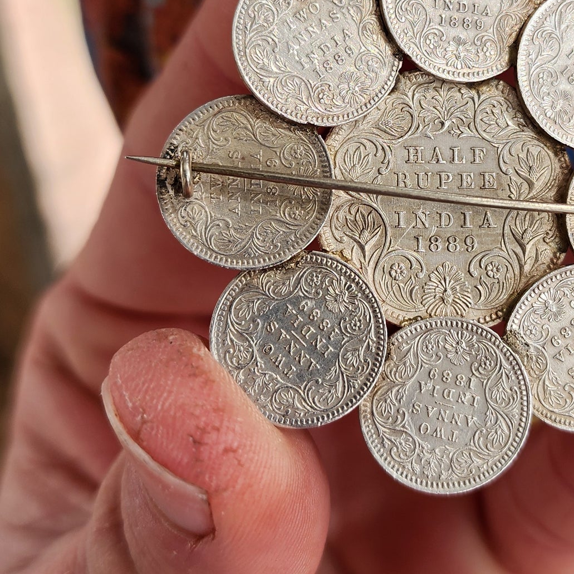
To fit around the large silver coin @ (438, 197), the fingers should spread 23 millimeters.
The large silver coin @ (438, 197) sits 140 millimeters from the camera.
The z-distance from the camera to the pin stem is 139 millimeters.
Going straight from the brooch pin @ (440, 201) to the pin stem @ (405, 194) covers 4 millimeters.
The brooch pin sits 141 millimeters from the camera.
